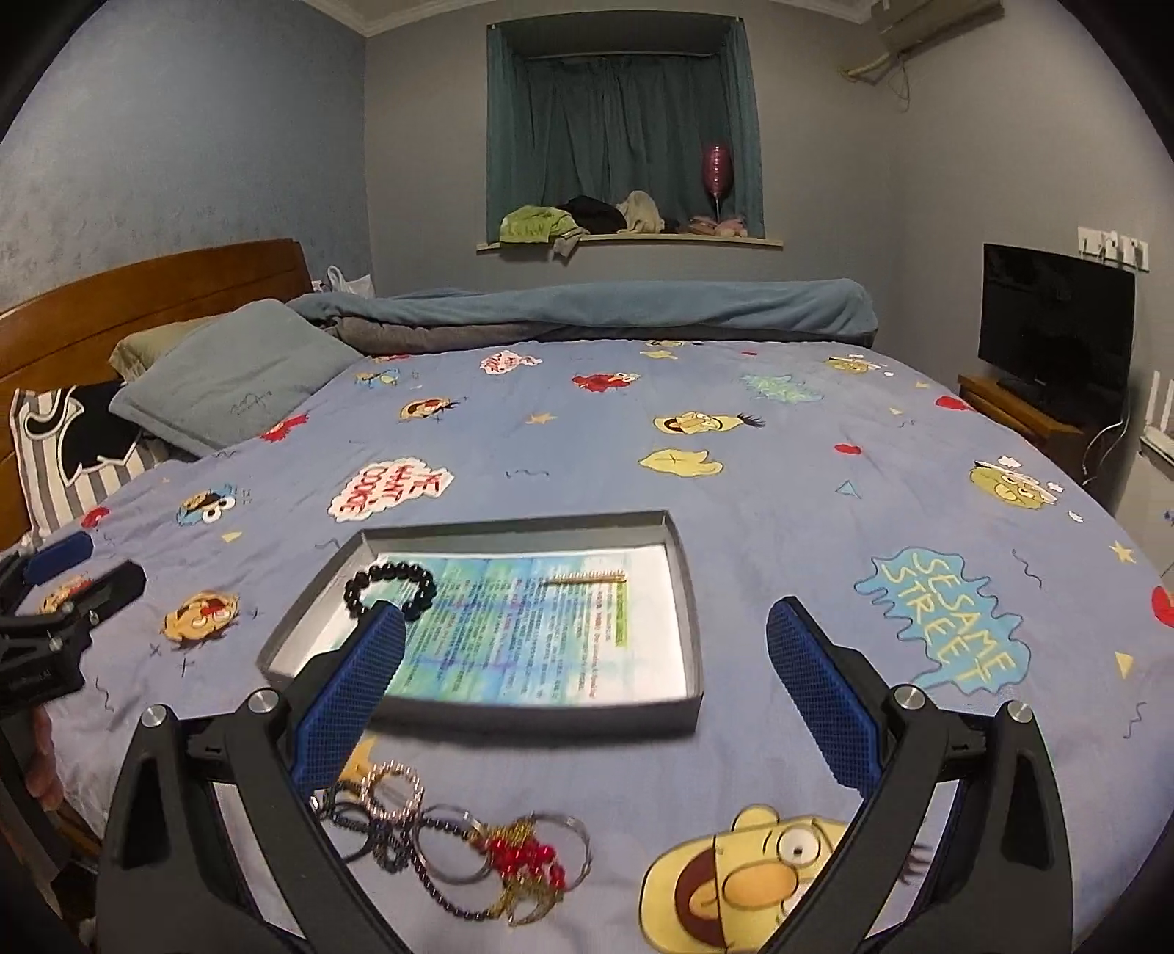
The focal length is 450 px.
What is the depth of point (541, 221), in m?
2.047
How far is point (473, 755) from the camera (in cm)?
22.0
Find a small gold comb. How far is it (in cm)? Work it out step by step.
Position in the image: (609, 574)
Endpoints: (543, 580), (625, 576)
Apparent size = sqrt((625 - 543)^2 + (580 - 576)^2) = 82 px
Physical size: about 6.6 cm
Depth = focal length * physical size / apparent size = 450 * 6.6 / 82 = 36.2 cm
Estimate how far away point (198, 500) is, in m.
0.513
